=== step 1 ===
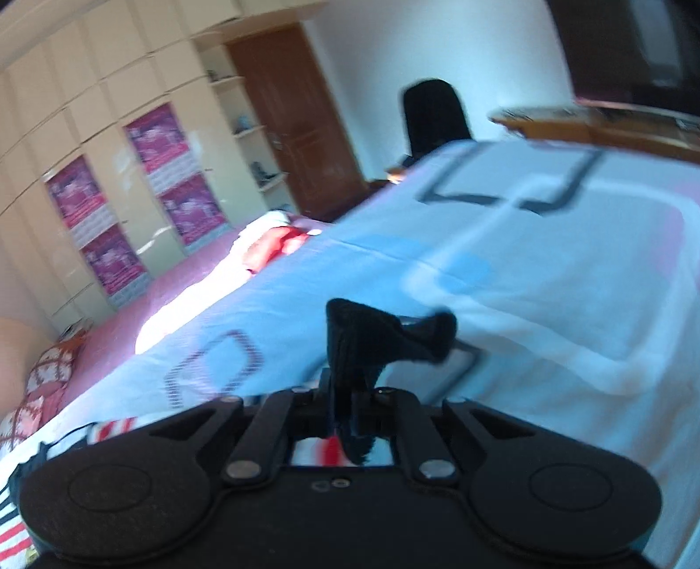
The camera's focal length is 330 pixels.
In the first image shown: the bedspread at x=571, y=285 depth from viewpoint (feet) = 0.6
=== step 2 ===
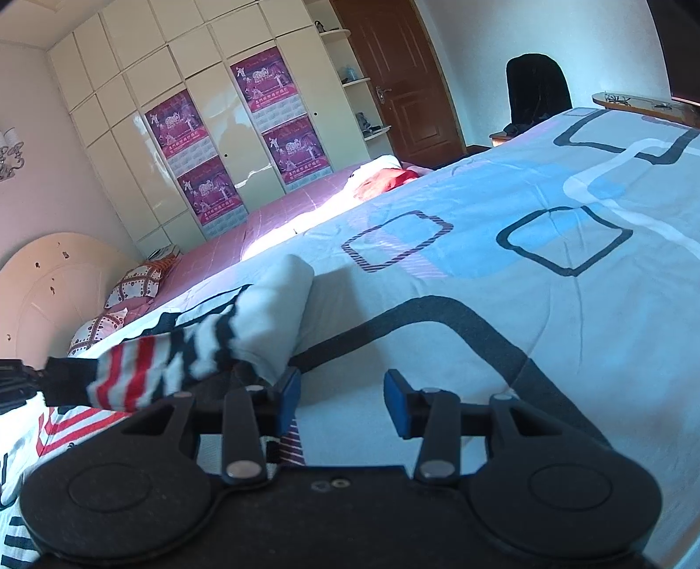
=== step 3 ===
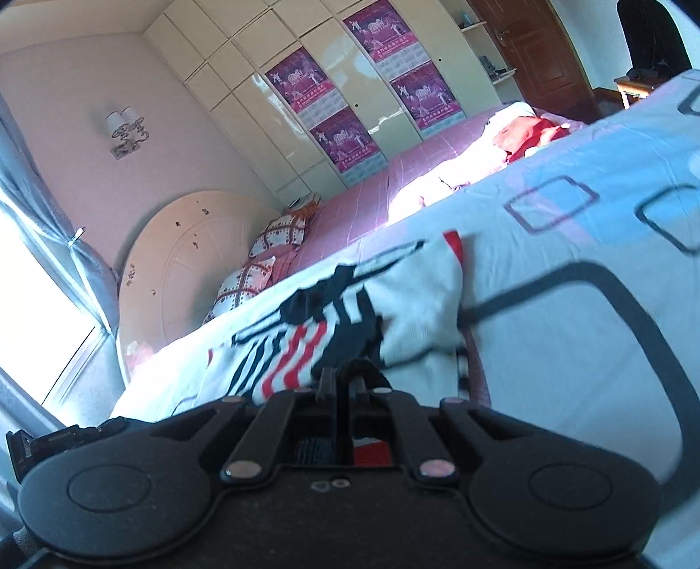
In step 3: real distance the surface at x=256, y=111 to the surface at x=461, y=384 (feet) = 8.8
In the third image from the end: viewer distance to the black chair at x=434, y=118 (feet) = 7.0
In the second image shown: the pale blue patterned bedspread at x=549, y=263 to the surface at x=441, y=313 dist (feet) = 0.3
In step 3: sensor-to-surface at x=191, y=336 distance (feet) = 2.7
